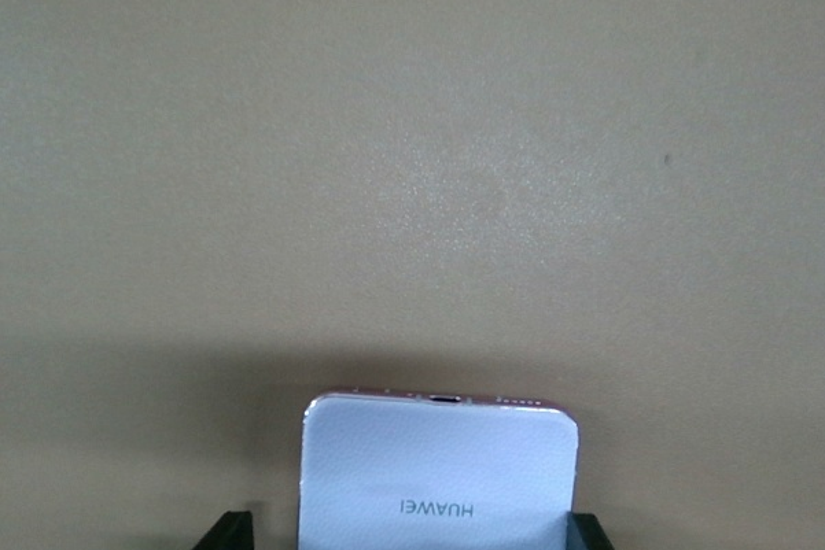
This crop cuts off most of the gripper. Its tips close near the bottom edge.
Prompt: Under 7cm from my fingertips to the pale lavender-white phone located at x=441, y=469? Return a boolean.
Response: true

